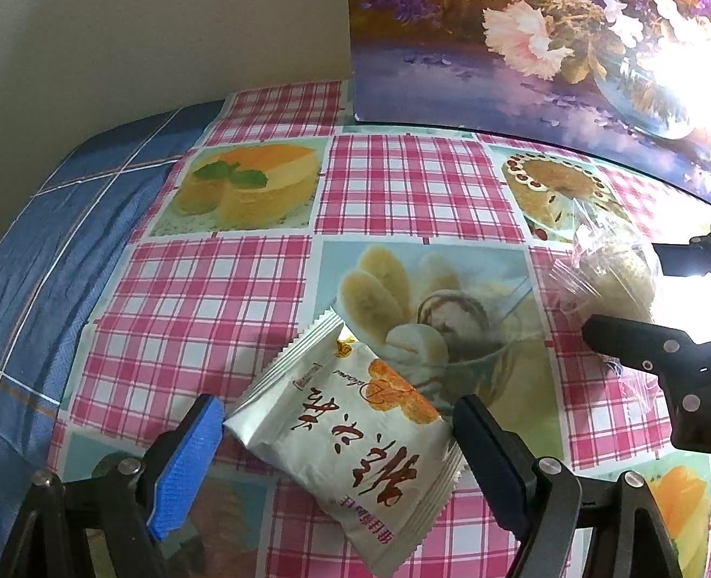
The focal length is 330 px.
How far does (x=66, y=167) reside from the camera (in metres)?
0.30

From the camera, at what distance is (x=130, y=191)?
0.762 feet

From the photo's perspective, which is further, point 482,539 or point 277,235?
point 277,235

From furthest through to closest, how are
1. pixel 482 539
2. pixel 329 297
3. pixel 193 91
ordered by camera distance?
1. pixel 193 91
2. pixel 329 297
3. pixel 482 539

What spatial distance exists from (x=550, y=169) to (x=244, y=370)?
10.41 inches

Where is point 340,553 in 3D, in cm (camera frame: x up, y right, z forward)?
(-9.5, -0.4, 9.2)

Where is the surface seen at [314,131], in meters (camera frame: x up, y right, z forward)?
(0.136, -0.033, 0.261)

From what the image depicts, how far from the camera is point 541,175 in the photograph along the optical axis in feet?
0.72

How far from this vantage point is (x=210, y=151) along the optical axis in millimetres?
254

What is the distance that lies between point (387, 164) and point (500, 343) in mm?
146

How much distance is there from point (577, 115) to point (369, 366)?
302 millimetres

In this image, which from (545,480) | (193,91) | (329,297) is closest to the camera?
(545,480)

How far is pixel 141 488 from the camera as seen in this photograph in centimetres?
5.6

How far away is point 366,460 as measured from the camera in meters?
0.10

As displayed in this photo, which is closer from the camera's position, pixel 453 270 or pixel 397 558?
pixel 397 558

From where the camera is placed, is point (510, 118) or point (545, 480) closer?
point (545, 480)

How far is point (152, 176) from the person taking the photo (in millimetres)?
243

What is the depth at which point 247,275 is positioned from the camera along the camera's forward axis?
168 millimetres

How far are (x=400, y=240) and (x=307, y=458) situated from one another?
12.2 centimetres

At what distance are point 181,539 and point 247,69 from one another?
0.43 m

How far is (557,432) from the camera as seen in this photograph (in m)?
0.11

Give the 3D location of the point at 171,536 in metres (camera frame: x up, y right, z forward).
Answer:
(-0.100, -0.073, 0.091)

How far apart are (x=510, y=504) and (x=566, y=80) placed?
32.3 cm
